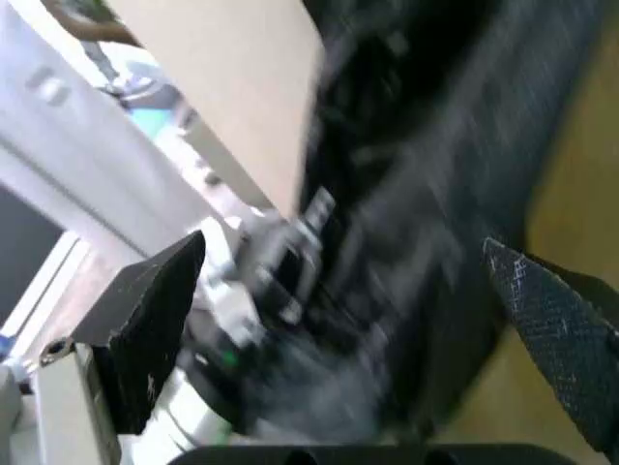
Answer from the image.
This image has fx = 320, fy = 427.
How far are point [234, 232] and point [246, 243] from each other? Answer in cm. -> about 8 cm
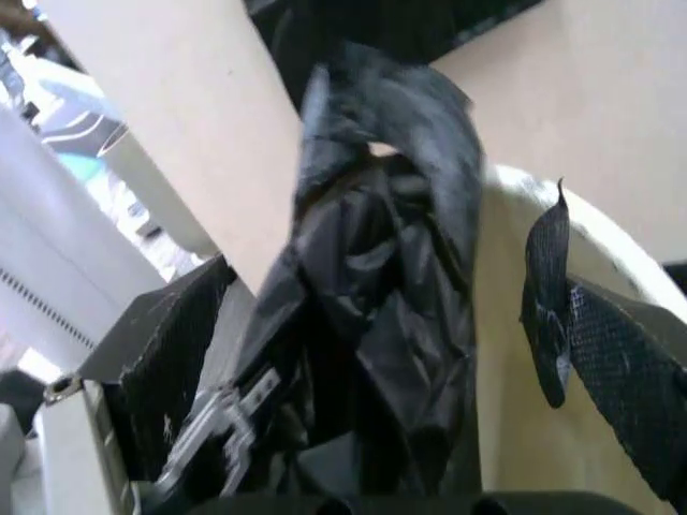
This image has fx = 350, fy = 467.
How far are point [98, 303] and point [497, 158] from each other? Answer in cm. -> about 121 cm
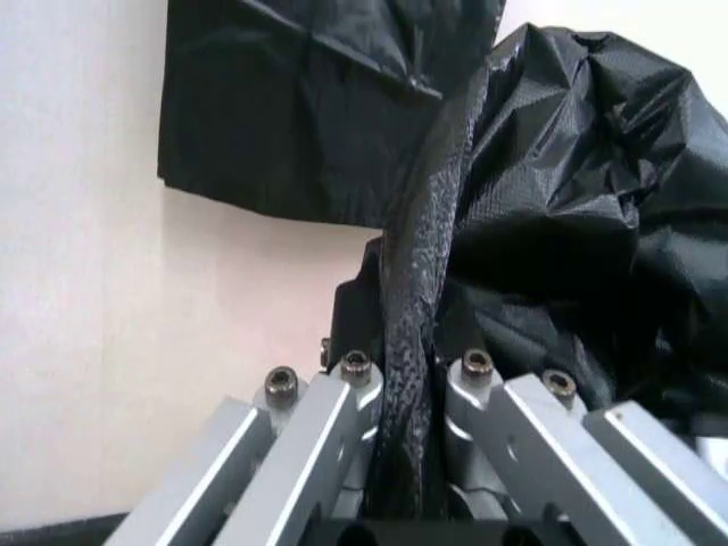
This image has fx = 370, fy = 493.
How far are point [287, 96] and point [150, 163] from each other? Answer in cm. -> about 13 cm
